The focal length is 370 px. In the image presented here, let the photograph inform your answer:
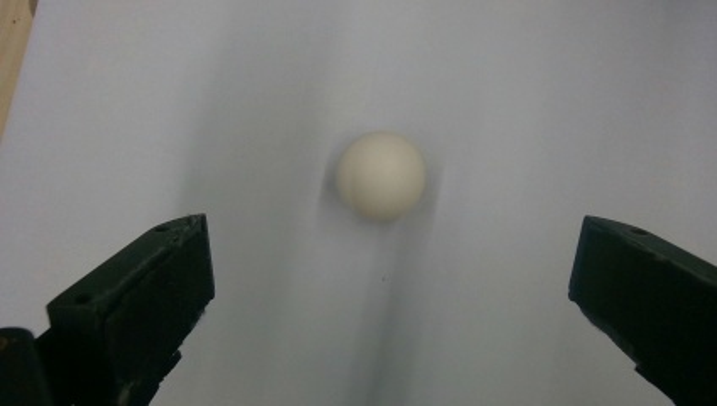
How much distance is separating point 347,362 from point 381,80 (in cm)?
14.8

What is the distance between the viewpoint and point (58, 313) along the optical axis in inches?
2.07

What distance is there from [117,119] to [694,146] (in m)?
0.308

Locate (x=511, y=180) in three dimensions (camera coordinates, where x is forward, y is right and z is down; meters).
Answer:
(0.183, 0.077, -0.012)

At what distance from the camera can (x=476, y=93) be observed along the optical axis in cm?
19.0

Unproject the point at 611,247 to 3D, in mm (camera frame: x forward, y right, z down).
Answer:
(77, 53, 9)

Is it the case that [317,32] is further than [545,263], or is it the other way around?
[317,32]

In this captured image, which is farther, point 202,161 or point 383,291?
point 202,161

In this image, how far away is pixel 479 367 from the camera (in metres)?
0.177

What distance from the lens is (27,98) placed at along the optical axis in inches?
8.96

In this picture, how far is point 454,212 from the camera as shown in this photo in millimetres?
186

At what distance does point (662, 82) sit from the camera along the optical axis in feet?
0.585

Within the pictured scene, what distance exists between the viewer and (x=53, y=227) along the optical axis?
216 mm

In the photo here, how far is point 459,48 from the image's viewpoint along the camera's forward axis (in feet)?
0.635

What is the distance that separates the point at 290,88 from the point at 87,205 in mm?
139

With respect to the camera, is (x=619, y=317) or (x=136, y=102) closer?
(x=619, y=317)

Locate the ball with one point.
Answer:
[381,176]

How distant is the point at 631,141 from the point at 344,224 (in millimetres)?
147
